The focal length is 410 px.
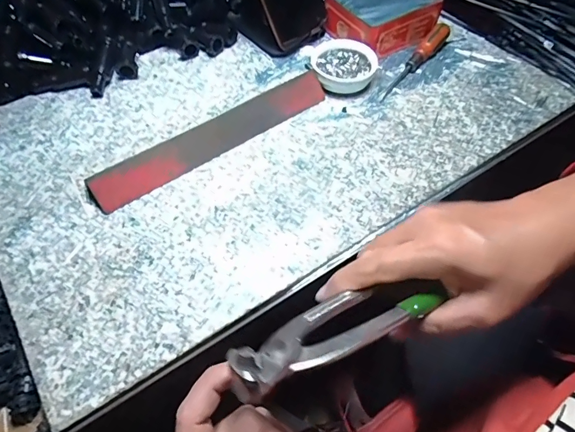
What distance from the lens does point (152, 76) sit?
49.3cm

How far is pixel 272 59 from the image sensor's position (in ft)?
1.669

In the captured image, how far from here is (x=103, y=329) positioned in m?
0.319

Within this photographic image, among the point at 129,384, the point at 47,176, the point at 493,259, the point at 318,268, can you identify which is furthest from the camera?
the point at 47,176

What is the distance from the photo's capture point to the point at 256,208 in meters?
0.384

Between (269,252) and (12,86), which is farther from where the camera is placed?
(12,86)

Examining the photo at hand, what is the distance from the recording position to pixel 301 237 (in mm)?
367

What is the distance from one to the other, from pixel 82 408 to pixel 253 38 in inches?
17.58

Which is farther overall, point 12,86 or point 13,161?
point 12,86

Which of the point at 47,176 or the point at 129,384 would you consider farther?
the point at 47,176

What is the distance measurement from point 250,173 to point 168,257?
0.114m

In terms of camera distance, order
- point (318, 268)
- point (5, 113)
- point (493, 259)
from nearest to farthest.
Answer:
point (493, 259), point (318, 268), point (5, 113)

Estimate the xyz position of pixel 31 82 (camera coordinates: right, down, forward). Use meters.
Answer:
(-0.286, -0.149, 0.462)

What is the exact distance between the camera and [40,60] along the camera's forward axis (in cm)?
46.1

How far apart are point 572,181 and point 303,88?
0.968 ft

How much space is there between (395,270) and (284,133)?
242 mm

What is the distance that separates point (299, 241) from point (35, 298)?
219mm

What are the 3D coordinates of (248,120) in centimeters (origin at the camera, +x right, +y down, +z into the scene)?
(-4.1, -10.1, 43.7)

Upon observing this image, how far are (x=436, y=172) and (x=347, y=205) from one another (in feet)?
0.330

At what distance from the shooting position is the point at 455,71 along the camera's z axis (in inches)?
19.76

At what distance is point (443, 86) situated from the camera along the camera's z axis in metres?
0.483

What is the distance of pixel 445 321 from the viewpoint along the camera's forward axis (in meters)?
0.245

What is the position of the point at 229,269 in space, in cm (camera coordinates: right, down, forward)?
(-4.9, 4.5, 34.9)
